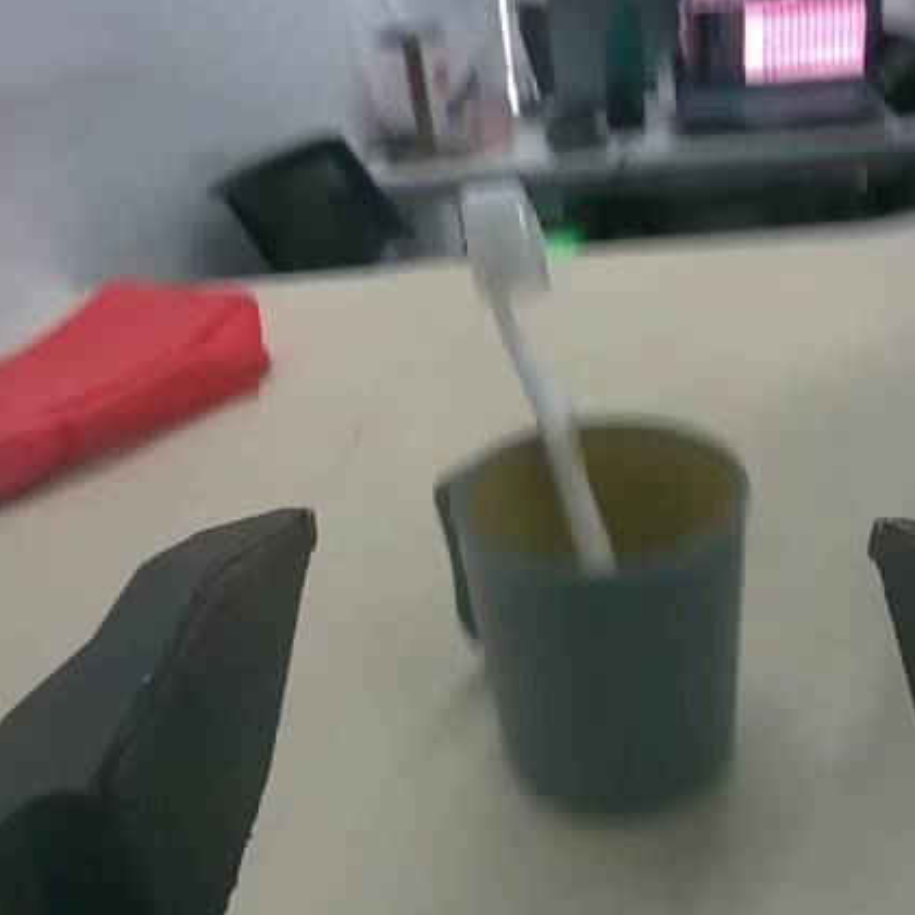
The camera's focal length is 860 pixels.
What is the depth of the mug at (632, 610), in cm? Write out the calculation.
Actual size ≈ 7.4 cm
Endpoints: (479, 641), (739, 590)
Size in the image = √((739 - 479)² + (641 - 590)²) = 265 px
Distance from the camera = focal length × actual size / size in the image = 860 × 7.4 / 265 = 24.0 cm
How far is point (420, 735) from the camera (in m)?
0.289
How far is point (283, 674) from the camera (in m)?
0.089
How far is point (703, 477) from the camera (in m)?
0.254
